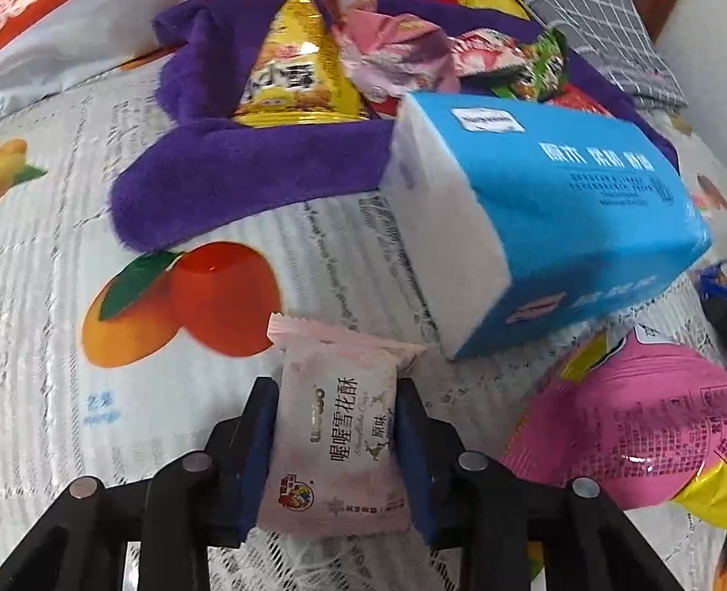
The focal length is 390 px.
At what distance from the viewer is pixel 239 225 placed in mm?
158

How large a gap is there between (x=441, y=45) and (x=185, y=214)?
5.30 inches

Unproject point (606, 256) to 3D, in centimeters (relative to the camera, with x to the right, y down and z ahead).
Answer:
(8.0, -1.2, 10.8)

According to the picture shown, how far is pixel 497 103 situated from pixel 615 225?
0.066 meters

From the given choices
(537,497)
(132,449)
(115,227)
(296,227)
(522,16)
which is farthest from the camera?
(522,16)

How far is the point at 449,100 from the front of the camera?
129 millimetres

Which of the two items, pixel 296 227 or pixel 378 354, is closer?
pixel 378 354

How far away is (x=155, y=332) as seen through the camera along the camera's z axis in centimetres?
12.7

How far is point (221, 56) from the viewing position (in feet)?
0.647

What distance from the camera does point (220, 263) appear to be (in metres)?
0.147

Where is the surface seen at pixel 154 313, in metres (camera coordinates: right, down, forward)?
(-0.078, 0.007, 0.131)

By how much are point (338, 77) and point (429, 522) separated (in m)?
0.194

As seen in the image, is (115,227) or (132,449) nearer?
(132,449)

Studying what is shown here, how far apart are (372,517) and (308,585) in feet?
0.107

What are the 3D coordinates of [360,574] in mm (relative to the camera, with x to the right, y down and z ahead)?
(1, 89, 99)

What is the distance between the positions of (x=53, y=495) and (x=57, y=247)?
111 mm

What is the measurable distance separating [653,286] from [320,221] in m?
0.167

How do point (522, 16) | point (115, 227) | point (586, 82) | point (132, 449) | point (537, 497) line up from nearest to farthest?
point (537, 497)
point (132, 449)
point (115, 227)
point (586, 82)
point (522, 16)

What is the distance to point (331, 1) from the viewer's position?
0.141m

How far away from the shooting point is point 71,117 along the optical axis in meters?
0.183

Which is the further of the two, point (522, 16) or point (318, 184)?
point (522, 16)

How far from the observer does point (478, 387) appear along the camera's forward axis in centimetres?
13.9

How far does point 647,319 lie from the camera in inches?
6.69
